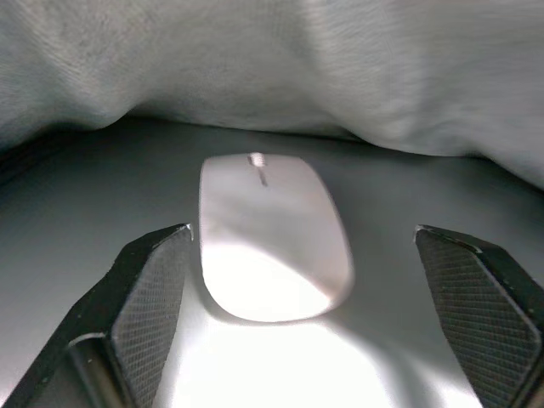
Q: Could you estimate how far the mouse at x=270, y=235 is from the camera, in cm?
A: around 12.4 centimetres
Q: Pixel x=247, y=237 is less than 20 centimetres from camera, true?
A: yes
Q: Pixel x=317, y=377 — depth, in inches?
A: around 4.3 inches
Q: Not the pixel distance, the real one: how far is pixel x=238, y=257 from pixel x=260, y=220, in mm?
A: around 18 millimetres
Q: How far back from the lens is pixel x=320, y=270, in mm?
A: around 117 millimetres
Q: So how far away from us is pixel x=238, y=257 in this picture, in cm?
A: around 11.7 centimetres
